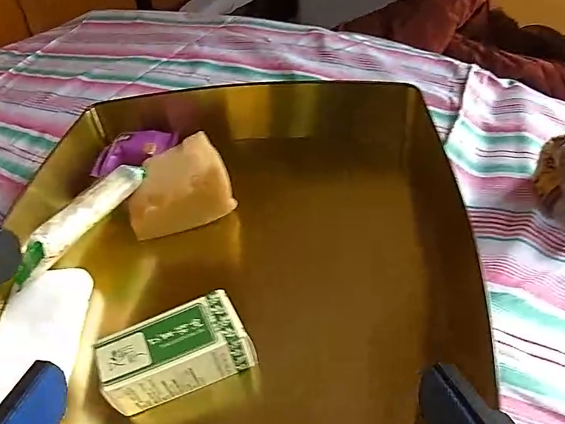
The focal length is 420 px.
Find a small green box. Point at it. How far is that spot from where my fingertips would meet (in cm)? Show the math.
Where the fingertips would meet: at (245, 355), depth ≈ 12.9 cm
Small green box: at (192, 346), depth ≈ 18.2 cm
Forward = object depth − fingertip depth = 18.2 − 12.9 = 5.3 cm
Right of the fingertips ≈ -2.3 cm
Down from the fingertips ≈ 1.1 cm
Total distance = √(forward² + right² + down²) = √(5.3² + (-2.3)² + 1.1²) = 5.9 cm
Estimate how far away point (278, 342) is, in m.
0.221
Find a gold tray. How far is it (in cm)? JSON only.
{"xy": [345, 258], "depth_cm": 25.1}
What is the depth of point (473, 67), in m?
0.383
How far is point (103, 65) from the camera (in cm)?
51.9
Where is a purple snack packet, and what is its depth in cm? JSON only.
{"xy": [134, 147], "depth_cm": 31.4}
